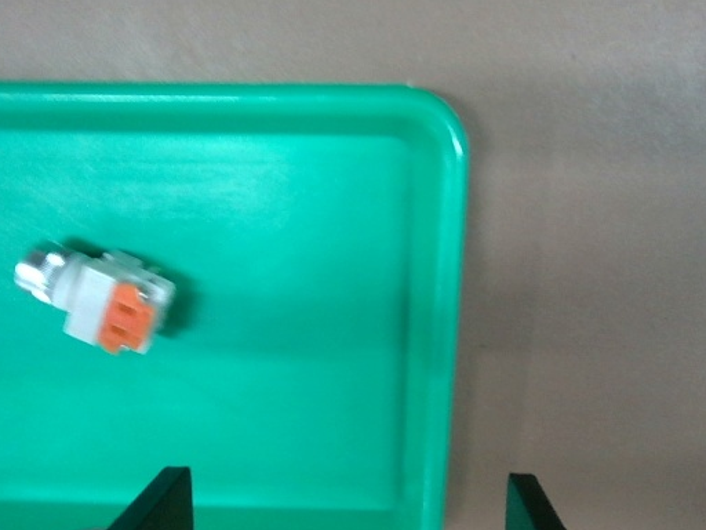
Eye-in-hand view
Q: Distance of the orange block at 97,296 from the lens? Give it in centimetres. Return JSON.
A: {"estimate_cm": 23.7}
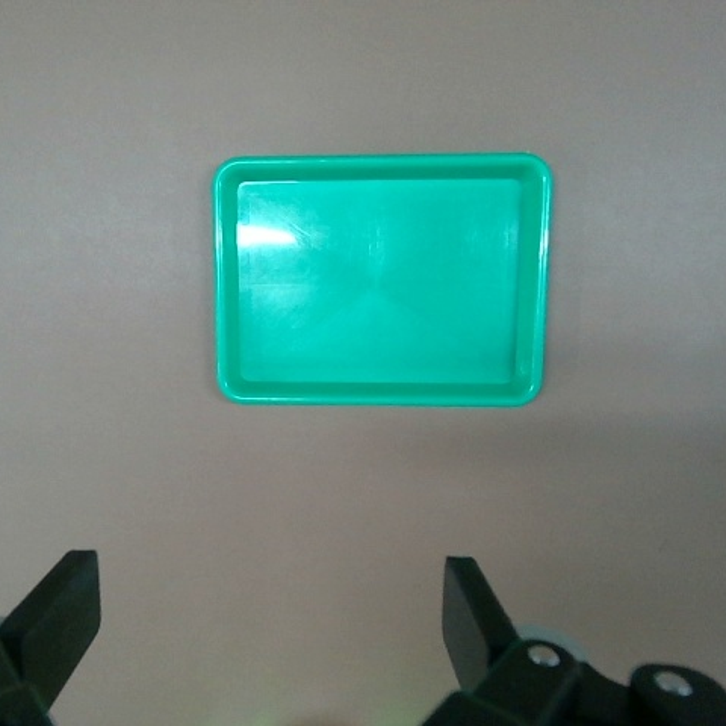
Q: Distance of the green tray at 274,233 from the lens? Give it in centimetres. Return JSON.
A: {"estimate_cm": 62.1}
